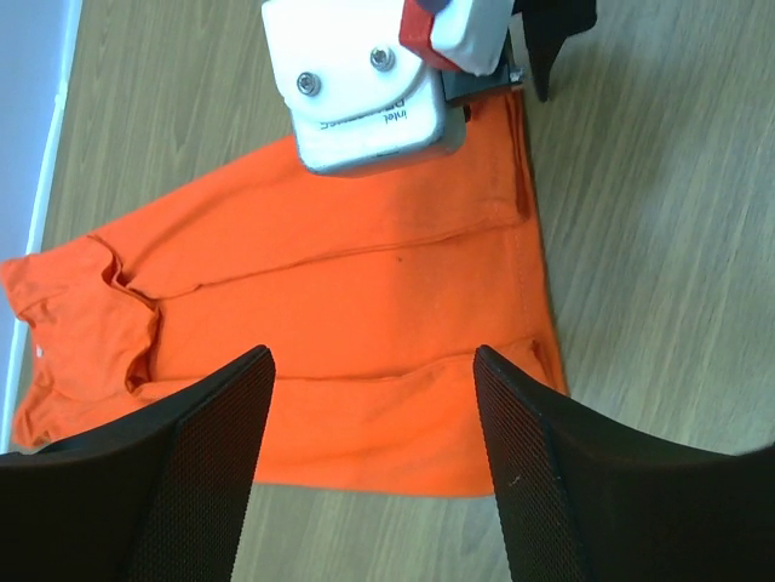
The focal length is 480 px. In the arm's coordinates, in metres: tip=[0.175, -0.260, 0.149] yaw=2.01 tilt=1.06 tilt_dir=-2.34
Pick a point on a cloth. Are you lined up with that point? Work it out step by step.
Cloth: at (372, 281)
Going straight down, the gripper lands at: (510, 340)
Error right in the picture ≈ -0.091 m
Error up in the picture ≈ 0.038 m
Picture right, in the arm's axes = (cos(yaw), sin(yaw)) = (cos(2.01), sin(2.01)) = (-0.425, 0.905)
Picture up, in the arm's axes = (-sin(yaw), cos(yaw)) = (-0.905, -0.425)
Move = error right × picture right + error up × picture up = -0.091 × (-0.425, 0.905) + 0.038 × (-0.905, -0.425) = (0.004, -0.099) m
Target = tip + move = (0.175, -0.260) + (0.004, -0.099) = (0.179, -0.359) m
Length of the move = √(0.004² + (-0.099)²) = 0.099 m
Lined up (within 0.02 m)? 0.099 ≥ 0.02, so no
